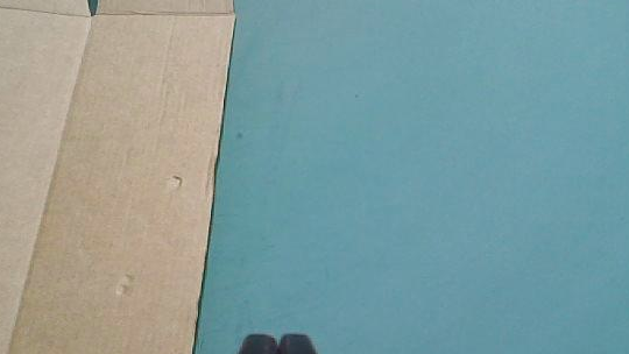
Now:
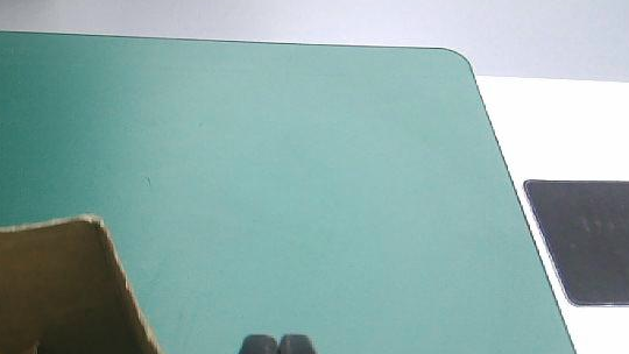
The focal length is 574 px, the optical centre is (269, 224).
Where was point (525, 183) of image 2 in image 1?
out of view
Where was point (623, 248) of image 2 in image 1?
out of view
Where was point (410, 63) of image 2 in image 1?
out of view
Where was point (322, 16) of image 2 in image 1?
out of view
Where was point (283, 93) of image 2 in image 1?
out of view
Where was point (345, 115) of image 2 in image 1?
out of view
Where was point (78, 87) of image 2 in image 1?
out of view
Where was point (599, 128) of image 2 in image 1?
out of view
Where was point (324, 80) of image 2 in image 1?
out of view
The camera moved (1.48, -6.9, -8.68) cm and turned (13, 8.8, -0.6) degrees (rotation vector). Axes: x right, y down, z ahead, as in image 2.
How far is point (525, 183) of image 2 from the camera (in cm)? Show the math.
In image 1: out of view, so can't triangulate
Depth ≈ 78.3 cm
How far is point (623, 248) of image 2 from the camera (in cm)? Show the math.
In image 1: out of view, so can't triangulate
Depth ≈ 72.3 cm
